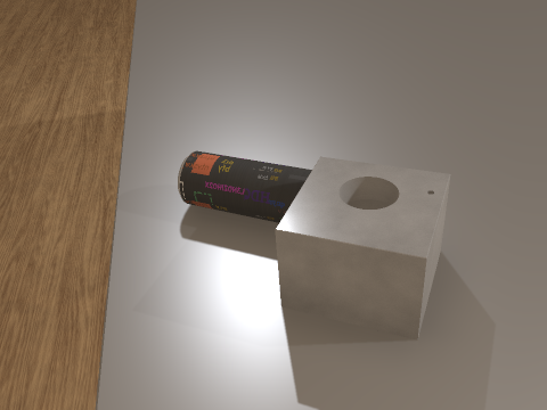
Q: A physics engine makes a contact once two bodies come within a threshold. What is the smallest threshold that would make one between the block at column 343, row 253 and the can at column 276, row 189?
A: 0.2 inches
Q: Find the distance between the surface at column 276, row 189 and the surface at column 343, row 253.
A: 5.0 inches
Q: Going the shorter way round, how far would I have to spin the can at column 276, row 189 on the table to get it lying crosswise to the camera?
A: 23°
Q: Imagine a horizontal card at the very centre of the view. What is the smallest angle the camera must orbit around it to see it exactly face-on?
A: 55°
